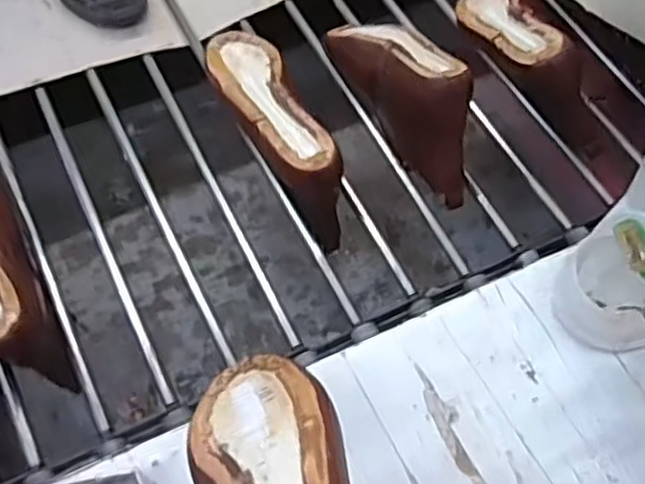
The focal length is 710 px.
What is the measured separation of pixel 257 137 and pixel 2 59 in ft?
1.133

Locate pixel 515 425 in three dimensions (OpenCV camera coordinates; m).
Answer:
(0.159, 0.149, 0.560)

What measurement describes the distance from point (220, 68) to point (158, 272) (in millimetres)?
281

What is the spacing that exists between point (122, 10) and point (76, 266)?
0.315 metres

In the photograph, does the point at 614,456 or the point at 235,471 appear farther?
the point at 614,456

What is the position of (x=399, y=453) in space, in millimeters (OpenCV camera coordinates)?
(63, 169, 559)

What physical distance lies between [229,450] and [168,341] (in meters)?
0.486

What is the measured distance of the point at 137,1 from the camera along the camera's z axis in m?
0.911

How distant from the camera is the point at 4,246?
679mm

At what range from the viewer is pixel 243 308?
2.792 ft

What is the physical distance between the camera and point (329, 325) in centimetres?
83.3

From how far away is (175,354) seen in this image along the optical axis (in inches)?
33.21

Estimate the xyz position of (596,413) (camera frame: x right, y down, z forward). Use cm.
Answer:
(22.6, 14.1, 55.6)

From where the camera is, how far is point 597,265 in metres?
0.577

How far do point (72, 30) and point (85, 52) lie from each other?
1.68 inches

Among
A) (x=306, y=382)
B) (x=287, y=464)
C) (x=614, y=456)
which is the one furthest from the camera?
(x=614, y=456)

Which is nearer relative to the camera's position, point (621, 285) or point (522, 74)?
point (621, 285)

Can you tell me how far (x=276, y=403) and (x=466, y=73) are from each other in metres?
0.400

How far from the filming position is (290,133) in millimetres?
706

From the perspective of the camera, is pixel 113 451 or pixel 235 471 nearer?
pixel 235 471

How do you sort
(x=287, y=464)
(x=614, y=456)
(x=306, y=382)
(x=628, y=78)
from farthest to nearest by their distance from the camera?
(x=628, y=78) > (x=614, y=456) > (x=306, y=382) > (x=287, y=464)

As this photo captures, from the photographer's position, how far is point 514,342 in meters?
0.595

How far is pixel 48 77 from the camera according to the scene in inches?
33.33
